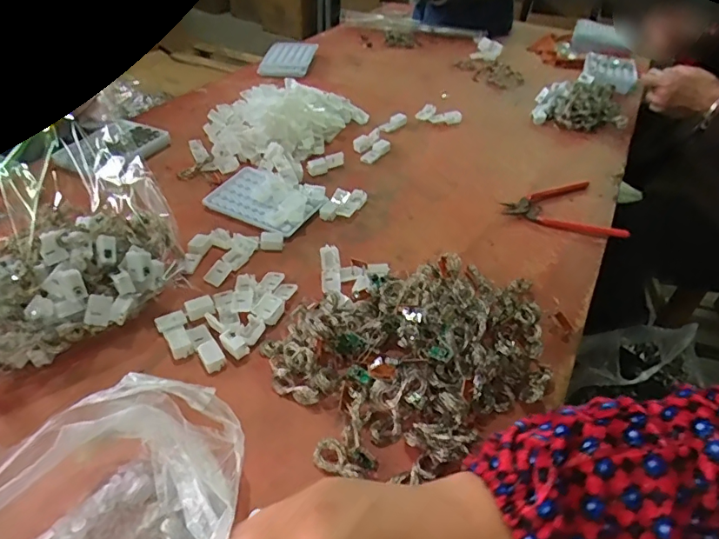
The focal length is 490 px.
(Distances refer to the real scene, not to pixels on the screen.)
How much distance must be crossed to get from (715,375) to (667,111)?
0.653 m

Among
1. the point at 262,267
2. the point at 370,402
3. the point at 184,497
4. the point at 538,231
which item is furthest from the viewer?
the point at 538,231

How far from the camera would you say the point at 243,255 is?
541 millimetres

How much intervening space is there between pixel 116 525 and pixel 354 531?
7.70 inches

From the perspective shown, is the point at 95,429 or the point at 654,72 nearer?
the point at 95,429

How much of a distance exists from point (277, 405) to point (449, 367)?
0.146 m

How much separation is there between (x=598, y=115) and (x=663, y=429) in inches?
26.70

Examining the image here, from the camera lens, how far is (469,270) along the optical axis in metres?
0.516

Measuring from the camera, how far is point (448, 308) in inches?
16.60

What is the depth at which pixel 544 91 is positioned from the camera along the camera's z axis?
2.733 ft

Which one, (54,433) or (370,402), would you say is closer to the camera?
(54,433)

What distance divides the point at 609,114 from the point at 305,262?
60.8 centimetres

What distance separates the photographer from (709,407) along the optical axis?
0.286 meters

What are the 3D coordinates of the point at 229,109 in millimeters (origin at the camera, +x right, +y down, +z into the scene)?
(-206, -252, 775)

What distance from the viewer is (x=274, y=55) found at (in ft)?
3.083

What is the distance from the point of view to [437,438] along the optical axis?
369 mm

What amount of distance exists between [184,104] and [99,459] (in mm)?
639

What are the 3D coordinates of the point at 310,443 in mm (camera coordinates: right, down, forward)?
(-38, 136, 383)

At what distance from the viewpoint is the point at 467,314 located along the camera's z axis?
437mm

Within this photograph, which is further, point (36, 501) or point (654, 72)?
point (654, 72)

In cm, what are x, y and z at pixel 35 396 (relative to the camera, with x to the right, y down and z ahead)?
(-26.7, 10.5, 40.3)

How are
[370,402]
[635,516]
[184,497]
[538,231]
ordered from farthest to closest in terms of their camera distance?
1. [538,231]
2. [370,402]
3. [184,497]
4. [635,516]

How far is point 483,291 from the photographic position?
493mm
